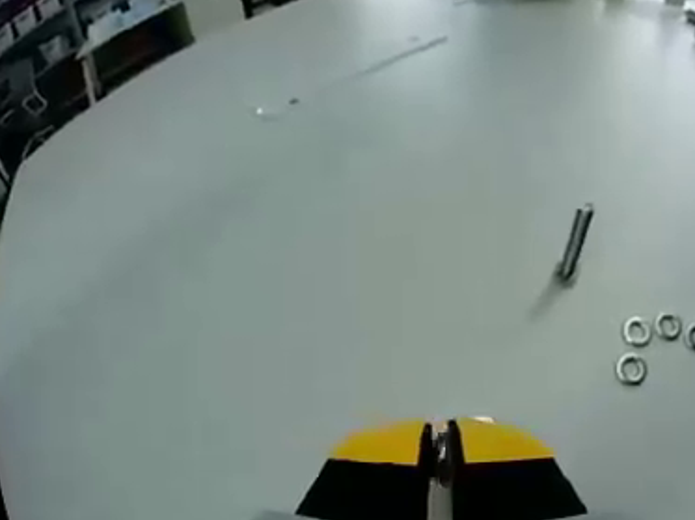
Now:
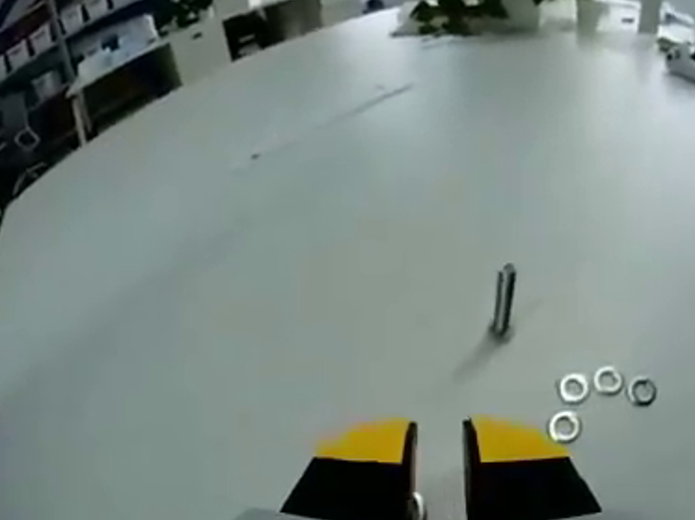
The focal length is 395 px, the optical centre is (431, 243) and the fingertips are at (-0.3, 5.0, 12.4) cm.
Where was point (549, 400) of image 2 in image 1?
[615, 343]
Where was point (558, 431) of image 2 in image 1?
[625, 372]
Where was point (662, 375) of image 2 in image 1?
out of view
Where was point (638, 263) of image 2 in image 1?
[684, 219]
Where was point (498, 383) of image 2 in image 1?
[563, 325]
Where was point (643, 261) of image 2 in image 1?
[688, 218]
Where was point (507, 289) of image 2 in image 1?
[582, 229]
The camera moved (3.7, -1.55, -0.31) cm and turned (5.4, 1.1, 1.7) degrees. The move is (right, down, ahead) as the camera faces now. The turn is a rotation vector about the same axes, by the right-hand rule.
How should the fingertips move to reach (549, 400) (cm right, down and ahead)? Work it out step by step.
Match in image 1: (615, 343)
Lens distortion: too large to triangulate
Depth ≈ 20.7 cm
Right of the camera ≈ 6.8 cm
Down from the camera ≈ 9.0 cm
Offset = (right, down, depth) − fingertips = (6.8, 9.0, 20.7) − (-0.3, 5.0, 12.4) = (7.1, 4.0, 8.3) cm
Would the fingertips close on that exact spot? no
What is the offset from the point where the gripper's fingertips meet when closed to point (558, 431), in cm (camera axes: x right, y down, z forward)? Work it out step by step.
Match in image 1: (625, 372)
Lens distortion: too large to triangulate
Depth ≈ 19.3 cm
Right of the camera ≈ 7.0 cm
Down from the camera ≈ 10.4 cm
Offset = (right, down, depth) − fingertips = (7.0, 10.4, 19.3) − (-0.3, 5.0, 12.4) = (7.3, 5.4, 6.9) cm
Would the fingertips close on that exact spot? no
